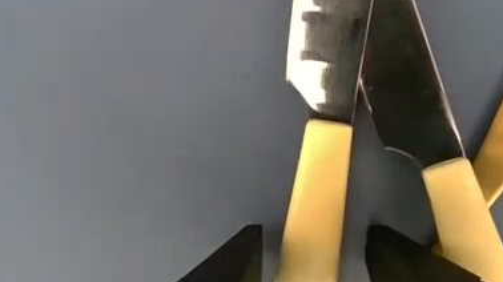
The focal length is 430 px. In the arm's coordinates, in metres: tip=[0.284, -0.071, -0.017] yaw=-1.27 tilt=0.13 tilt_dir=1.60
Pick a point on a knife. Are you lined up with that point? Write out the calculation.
Knife: pixel (304, 229)
Where the gripper would land: (315, 241)
Offset right in the image ≈ -0.002 m
Offset up in the image ≈ 0.009 m
Image right, in the arm's axes = (cos(yaw), sin(yaw)) = (cos(-1.27), sin(-1.27)) = (0.296, -0.955)
Image up, in the arm's axes = (-sin(yaw), cos(yaw)) = (0.955, 0.296)
Move = offset right × image right + offset up × image up = -0.002 × (0.296, -0.955) + 0.009 × (0.955, 0.296) = (0.008, 0.005) m
New position = tip + move = (0.284, -0.071) + (0.008, 0.005) = (0.292, -0.066) m
Length of the move = √(0.008² + 0.005²) = 0.009 m
Lined up (within 0.02 m)? 0.009 < 0.02, so yes
